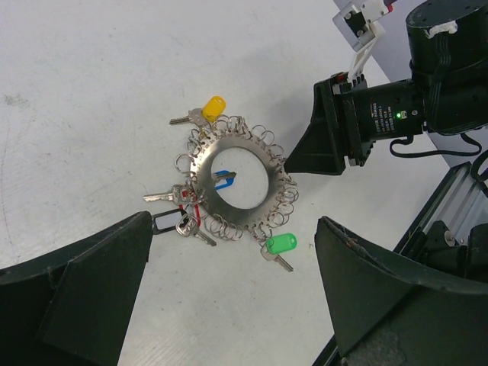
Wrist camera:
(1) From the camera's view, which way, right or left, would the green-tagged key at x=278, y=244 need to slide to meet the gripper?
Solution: left
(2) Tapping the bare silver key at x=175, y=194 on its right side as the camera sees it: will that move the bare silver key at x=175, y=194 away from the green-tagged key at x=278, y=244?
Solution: yes
